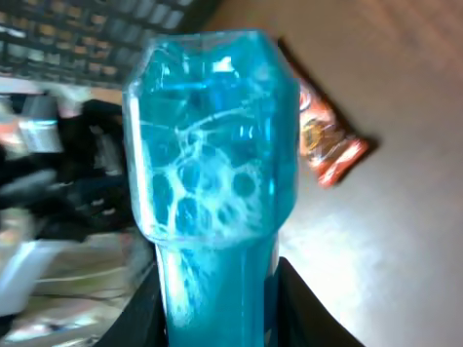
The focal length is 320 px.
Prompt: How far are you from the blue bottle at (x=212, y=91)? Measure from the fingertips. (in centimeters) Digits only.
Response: 6.2

